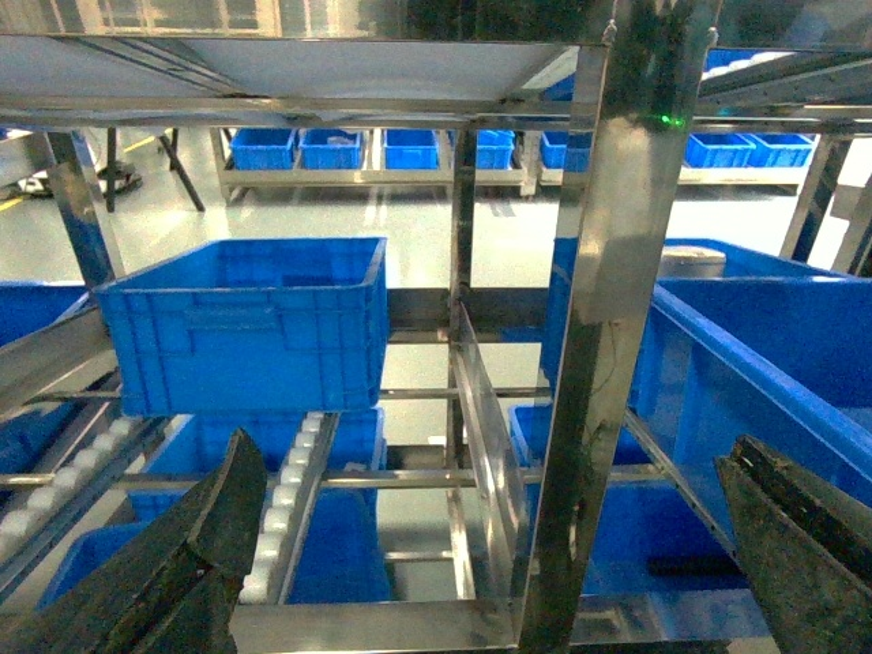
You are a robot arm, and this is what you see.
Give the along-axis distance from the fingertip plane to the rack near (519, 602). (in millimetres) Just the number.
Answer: 152
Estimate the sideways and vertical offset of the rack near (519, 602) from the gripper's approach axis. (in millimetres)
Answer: 38 to the right and 274 down
